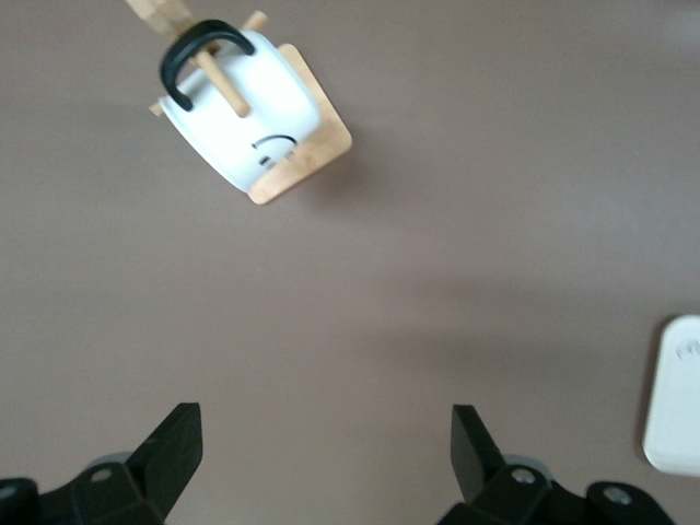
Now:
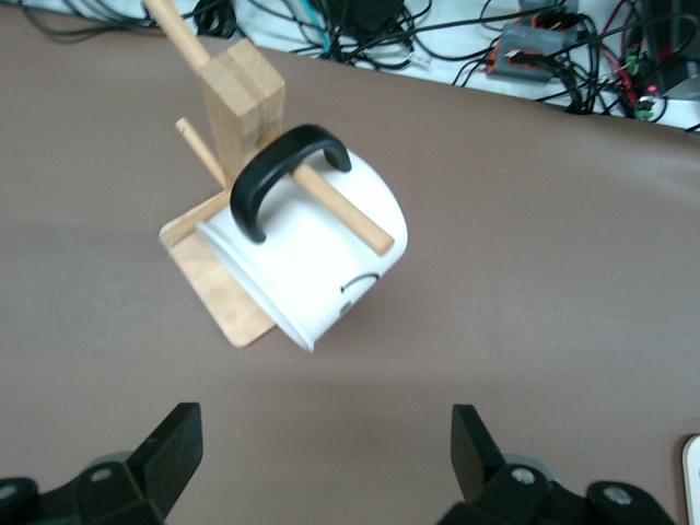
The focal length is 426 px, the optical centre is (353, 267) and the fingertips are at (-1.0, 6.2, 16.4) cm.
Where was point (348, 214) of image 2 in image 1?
[223, 89]
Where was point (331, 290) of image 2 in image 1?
[244, 147]
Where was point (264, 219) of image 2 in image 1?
[193, 91]
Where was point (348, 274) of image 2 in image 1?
[255, 135]
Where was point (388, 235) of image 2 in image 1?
[244, 104]
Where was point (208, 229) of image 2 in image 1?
[162, 101]
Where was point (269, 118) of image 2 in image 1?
[177, 18]
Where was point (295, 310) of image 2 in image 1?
[221, 163]
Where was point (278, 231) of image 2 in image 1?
[202, 100]
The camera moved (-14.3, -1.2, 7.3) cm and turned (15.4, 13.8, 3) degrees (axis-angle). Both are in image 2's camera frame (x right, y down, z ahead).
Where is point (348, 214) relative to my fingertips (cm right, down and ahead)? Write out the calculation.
Same point in image 1: (223, 89)
Lens distortion: small
Corrected for the turn = (223, 89) rotated by (-15.4, -13.8, -3) degrees = (107, 211)
Parallax in x = 107 − 348 = -241 px
Pixels from centre = 107 − 353 = -246 px
Depth = (focal length × move right − pixels from centre × move ahead) ÷ parallax = (426 × (-14.3) − (-246) × 7.3) ÷ (-241) = (-6091.8 − (-1795.8)) ÷ (-241) = -4296 ÷ (-241) = 17.8 cm
Right of the camera = (x − centre x) × depth ÷ focal length = (348 − 353) × 17.8 ÷ 426 = -0.2 cm
Down from the camera = (y − centre y) × depth ÷ focal length = (214 − 267) × 17.8 ÷ 426 = -2.2 cm
Offset = (right, down, depth) − fingertips = (-0.2, -2.2, 17.8) − (-1.0, 6.2, 16.4) = (0.8, -8.4, 1.4) cm
Between the fingers? no
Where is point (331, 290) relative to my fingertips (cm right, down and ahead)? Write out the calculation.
Same point in image 1: (244, 147)
Lens distortion: small
Corrected for the turn = (244, 147) rotated by (-15.4, -13.8, -3) degrees = (128, 268)
Parallax in x = 128 − 331 = -203 px
Pixels from centre = 128 − 353 = -225 px
Depth = (focal length × move right − pixels from centre × move ahead) ÷ parallax = (426 × (-14.3) − (-225) × 7.3) ÷ (-203) = (-6091.8 − (-1642.5)) ÷ (-203) = -4449.3 ÷ (-203) = 21.9 cm
Right of the camera = (x − centre x) × depth ÷ focal length = (331 − 353) × 21.9 ÷ 426 = -1.1 cm
Down from the camera = (y − centre y) × depth ÷ focal length = (290 − 267) × 21.9 ÷ 426 = 1.2 cm
Offset = (right, down, depth) − fingertips = (-1.1, 1.2, 21.9) − (-1.0, 6.2, 16.4) = (-0.1, -5.0, 5.5) cm
Between the fingers? no
